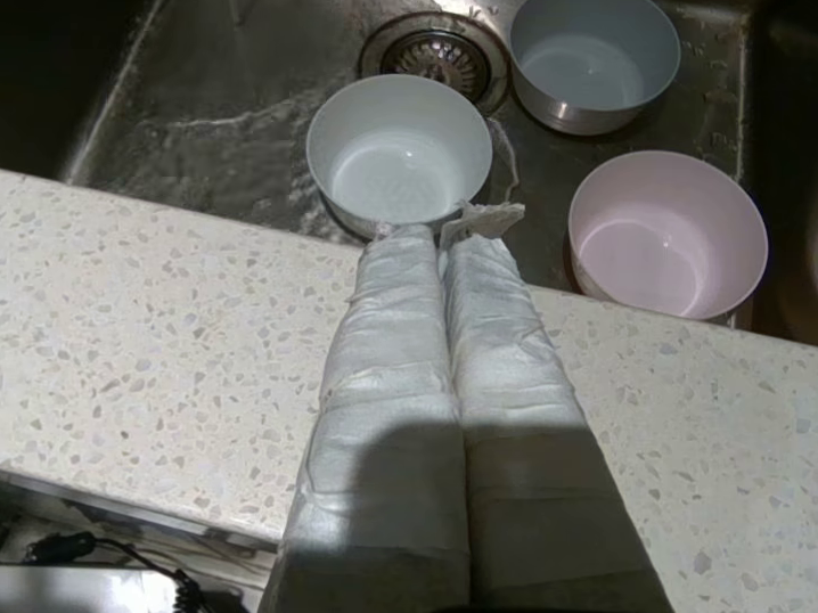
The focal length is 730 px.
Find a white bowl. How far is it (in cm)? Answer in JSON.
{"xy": [400, 154], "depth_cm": 53.3}
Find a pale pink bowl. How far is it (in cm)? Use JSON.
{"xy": [668, 234], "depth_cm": 52.8}
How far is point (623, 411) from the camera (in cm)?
21.9
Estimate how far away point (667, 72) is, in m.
0.542
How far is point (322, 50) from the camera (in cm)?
57.9
